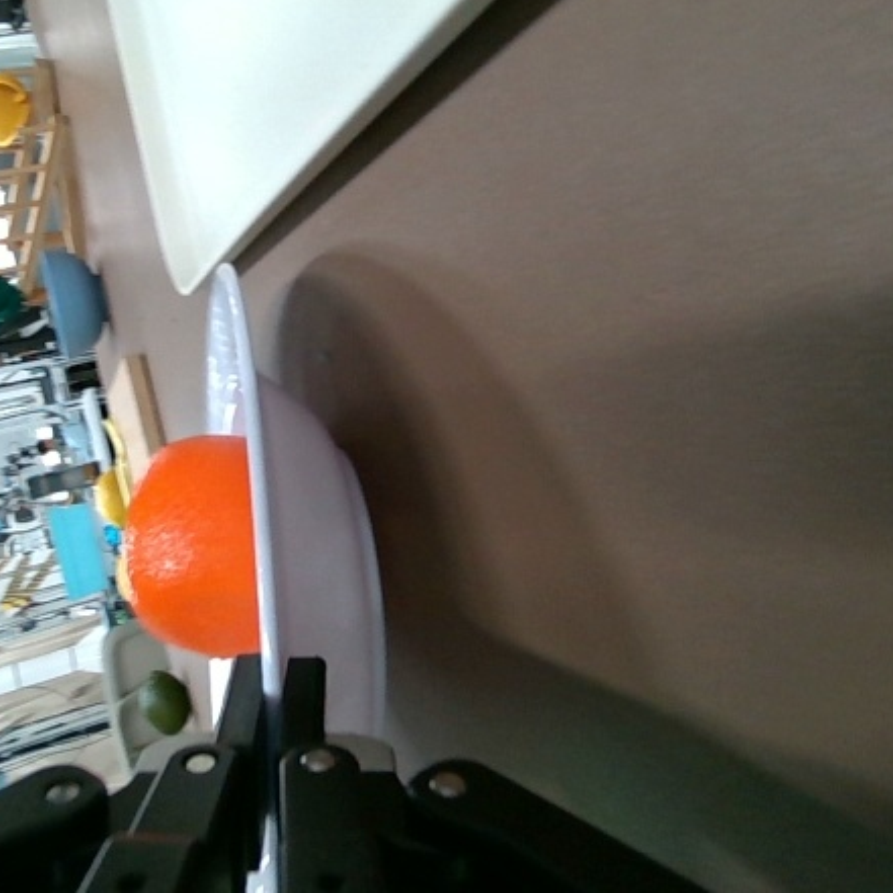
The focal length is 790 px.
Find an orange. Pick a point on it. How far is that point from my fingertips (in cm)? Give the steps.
Where the fingertips would meet: pixel (281, 695), depth ≈ 16.4 cm
Orange: pixel (187, 580), depth ≈ 20.2 cm
Ahead = object depth - fingertip depth = 20.2 - 16.4 = 3.8 cm
Right of the fingertips ≈ -2.7 cm
Down from the fingertips ≈ -1.6 cm
Total distance = √(ahead² + right² + down²) = √(3.8² + (-2.7)² + (-1.6)²) = 4.9 cm
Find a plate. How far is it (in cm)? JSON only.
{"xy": [316, 559], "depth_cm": 17.1}
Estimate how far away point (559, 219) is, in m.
0.13
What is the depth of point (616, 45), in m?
0.11
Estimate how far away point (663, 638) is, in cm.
13.1
